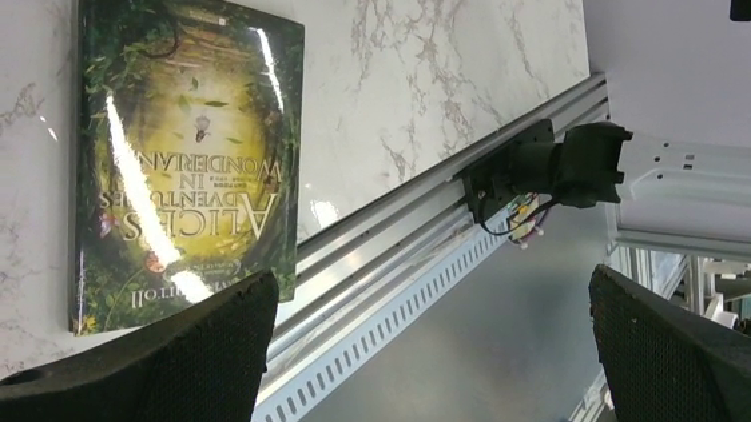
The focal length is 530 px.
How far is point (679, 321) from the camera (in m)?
0.099
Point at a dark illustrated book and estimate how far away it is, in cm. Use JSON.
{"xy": [191, 80], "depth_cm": 33.8}
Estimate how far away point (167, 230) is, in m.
0.336
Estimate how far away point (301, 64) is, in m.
0.401
